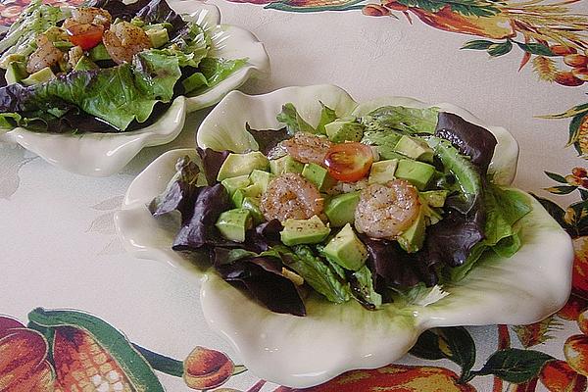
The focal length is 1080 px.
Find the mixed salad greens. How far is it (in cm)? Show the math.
Pixel: (349, 209)
Opposite edges: (155, 215), (528, 200)
Size in pixels = √((528 - 155)² + (215 - 200)²) = 373 px
Real size ≈ 20.3 cm
Depth = focal length · real size / size in pixels = 1080 · 20.3 / 373 = 58.8 cm
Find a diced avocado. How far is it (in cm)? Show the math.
Pixel: (242, 165)
Opposite edges: (219, 171), (267, 158)
Size in pixels = √((267 - 219)² + (171 - 158)²) = 50 px
Real size ≈ 2.9 cm
Depth = focal length · real size / size in pixels = 1080 · 2.9 / 50 = 62.6 cm
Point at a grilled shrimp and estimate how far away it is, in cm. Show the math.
Pixel: (387, 209)
Opposite edges: (356, 227), (416, 191)
Size in pixels = √((416 - 356)² + (227 - 191)²) = 70 px
Real size ≈ 3.8 cm
Depth = focal length · real size / size in pixels = 1080 · 3.8 / 70 = 58.6 cm
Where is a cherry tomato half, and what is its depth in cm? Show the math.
Pixel: (349, 161)
Opposite edges: (324, 165), (372, 158)
Size in pixels = √((372 - 324)² + (165 - 158)²) = 49 px
Real size ≈ 2.7 cm
Depth = focal length · real size / size in pixels = 1080 · 2.7 / 49 = 59.5 cm
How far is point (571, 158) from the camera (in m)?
0.691
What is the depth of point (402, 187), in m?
0.582
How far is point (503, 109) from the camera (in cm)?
73.9
